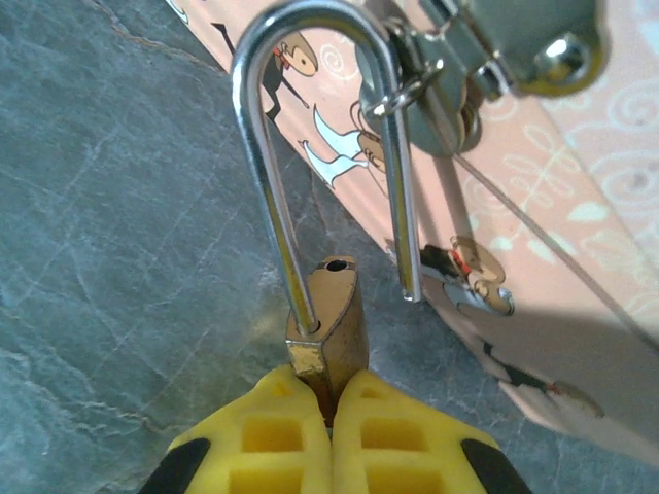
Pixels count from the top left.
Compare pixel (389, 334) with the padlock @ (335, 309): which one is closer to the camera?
padlock @ (335, 309)
